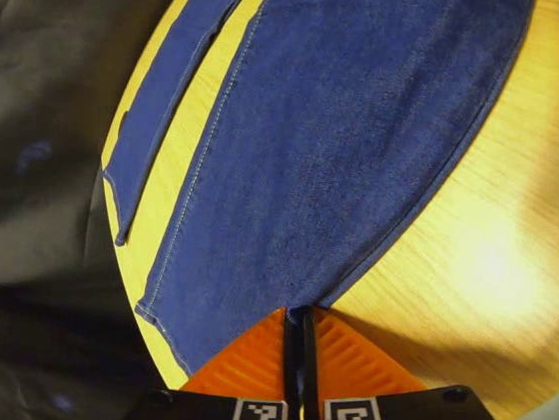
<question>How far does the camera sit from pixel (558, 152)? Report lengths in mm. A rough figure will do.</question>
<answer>about 74 mm</answer>
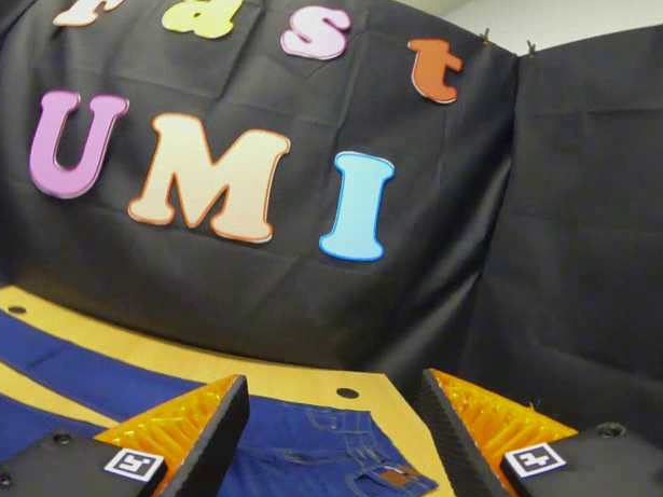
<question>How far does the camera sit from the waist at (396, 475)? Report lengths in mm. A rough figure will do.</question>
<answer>about 421 mm</answer>
